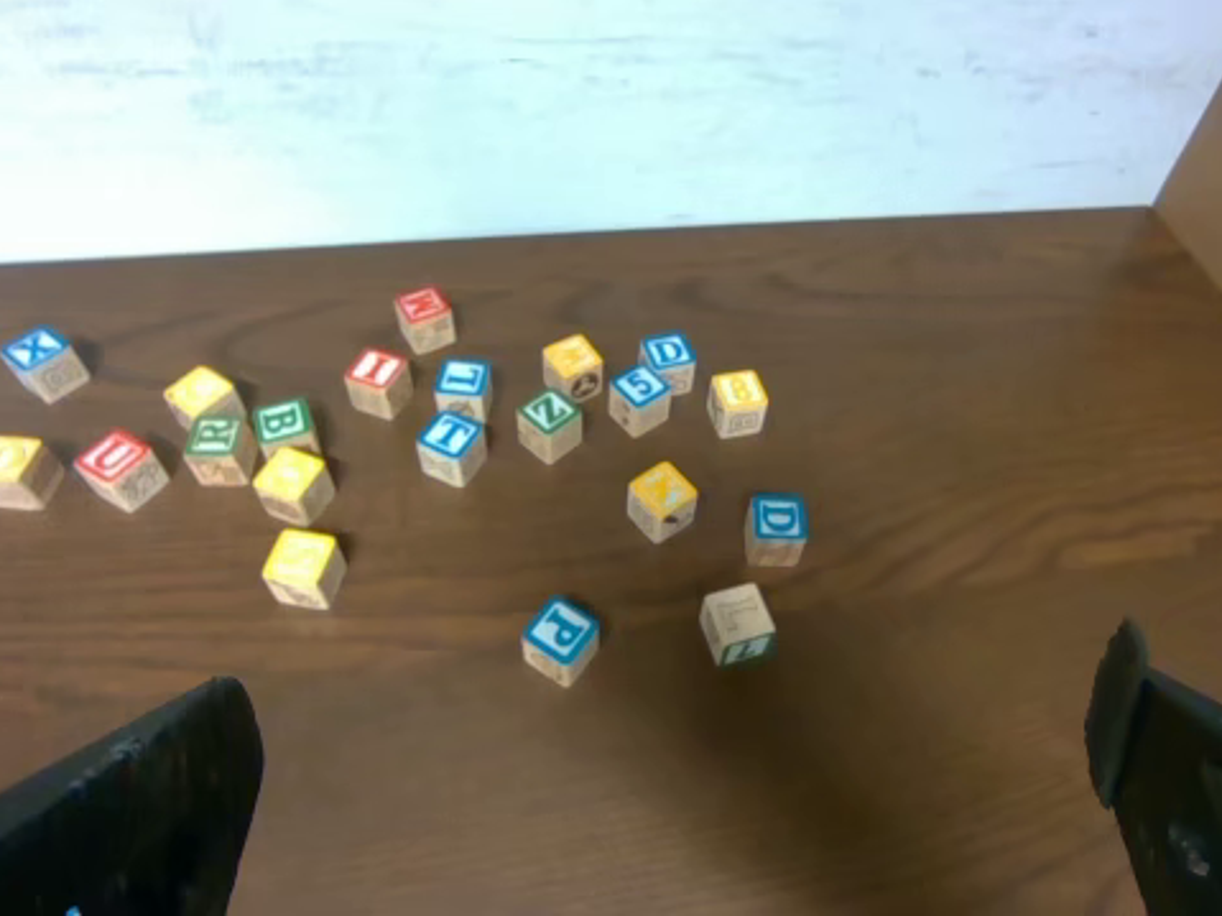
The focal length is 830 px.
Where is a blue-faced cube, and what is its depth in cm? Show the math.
Pixel: (452, 445)
Endpoints: (422, 436), (484, 461)
Size in pixels = sqrt((484 - 422)^2 + (461 - 436)^2) = 67 px
Real size ≈ 3.9 cm
Depth = focal length * real size / size in pixels = 830 * 3.9 / 67 = 48.3 cm
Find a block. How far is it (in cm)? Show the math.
Pixel: (44, 363)
Endpoints: (25, 332), (63, 396)
Size in pixels = sqrt((63 - 25)^2 + (396 - 332)^2) = 74 px
Real size ≈ 4.4 cm
Depth = focal length * real size / size in pixels = 830 * 4.4 / 74 = 49.4 cm
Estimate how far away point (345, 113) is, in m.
0.555
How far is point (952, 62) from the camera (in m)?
0.607
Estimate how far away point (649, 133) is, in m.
0.610
